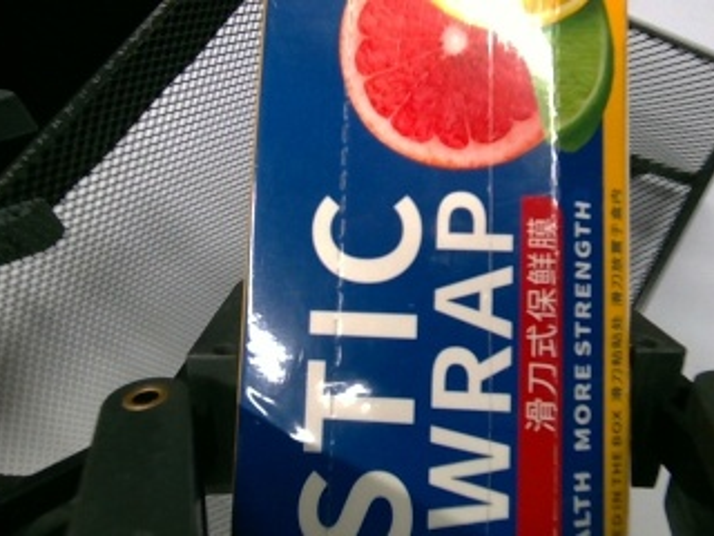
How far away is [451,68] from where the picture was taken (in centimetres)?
7.5

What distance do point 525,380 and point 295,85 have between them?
57 millimetres

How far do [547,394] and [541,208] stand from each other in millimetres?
27

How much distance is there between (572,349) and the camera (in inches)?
2.74

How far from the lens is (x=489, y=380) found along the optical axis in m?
0.070

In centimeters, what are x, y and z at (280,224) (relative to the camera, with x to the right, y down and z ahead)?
(-1.2, -0.7, 7.5)

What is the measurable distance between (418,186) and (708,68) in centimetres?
18.2

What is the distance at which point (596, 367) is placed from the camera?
0.070 metres

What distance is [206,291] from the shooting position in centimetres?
31.0

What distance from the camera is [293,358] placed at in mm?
73

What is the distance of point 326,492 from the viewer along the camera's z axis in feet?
0.231

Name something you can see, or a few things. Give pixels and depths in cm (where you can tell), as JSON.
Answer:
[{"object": "mesh wall", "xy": [121, 257]}, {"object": "box", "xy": [433, 278], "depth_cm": 7.2}]

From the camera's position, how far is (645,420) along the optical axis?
0.248 feet

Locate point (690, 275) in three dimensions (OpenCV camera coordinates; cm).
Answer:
(16.2, 0.4, 23.0)
